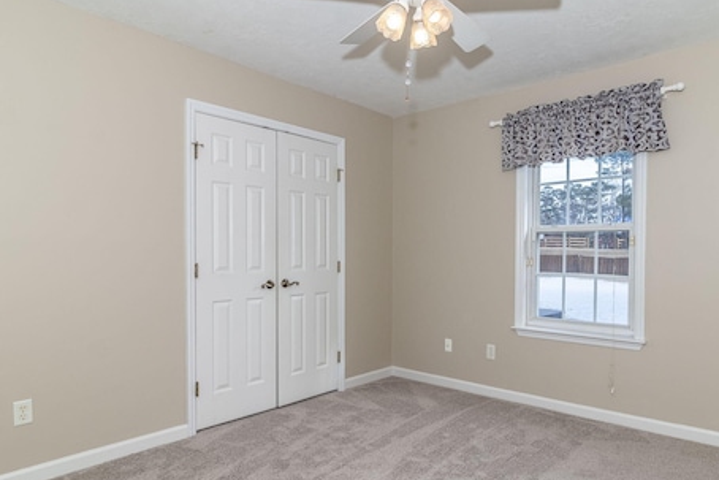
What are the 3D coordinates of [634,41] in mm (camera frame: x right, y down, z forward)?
(1728, -1235, 2983)

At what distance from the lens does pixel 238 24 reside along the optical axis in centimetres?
295

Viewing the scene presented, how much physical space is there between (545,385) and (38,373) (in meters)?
3.34

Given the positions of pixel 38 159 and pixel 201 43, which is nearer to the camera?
pixel 38 159

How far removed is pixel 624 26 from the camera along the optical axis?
110 inches

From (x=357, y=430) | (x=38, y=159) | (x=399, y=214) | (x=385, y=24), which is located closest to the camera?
(x=385, y=24)

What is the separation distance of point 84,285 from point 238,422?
138 cm

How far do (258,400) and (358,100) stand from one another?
261cm

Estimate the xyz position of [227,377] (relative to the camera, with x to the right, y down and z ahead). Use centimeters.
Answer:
(-93, 98, 343)

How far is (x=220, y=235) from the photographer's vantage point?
135 inches

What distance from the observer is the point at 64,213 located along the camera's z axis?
277 cm

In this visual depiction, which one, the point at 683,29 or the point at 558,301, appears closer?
the point at 683,29

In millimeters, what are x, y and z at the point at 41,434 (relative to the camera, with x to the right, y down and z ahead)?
(-1684, 1045, 2628)

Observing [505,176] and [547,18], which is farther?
[505,176]

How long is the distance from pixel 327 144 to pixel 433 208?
1.11 meters

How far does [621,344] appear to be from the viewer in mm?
3240

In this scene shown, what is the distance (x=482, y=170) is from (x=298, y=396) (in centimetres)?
242

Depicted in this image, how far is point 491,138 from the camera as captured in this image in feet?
13.2

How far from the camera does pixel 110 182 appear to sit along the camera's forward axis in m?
2.95

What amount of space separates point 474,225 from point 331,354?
1.67 meters

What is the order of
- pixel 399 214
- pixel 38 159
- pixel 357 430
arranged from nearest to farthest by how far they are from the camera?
pixel 38 159 → pixel 357 430 → pixel 399 214

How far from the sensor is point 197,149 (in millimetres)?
3314

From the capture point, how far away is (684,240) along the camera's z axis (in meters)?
3.00
